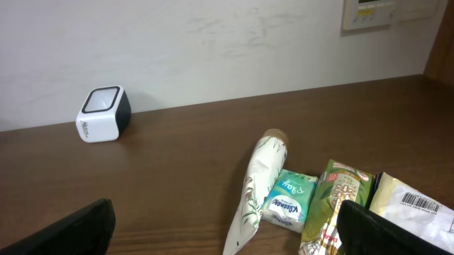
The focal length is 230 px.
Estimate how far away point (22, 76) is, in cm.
57.2
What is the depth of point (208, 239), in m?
0.273
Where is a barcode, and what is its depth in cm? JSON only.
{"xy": [412, 199], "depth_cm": 21.6}
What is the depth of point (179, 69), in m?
0.583
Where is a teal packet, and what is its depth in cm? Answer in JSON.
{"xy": [287, 201], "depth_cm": 26.7}
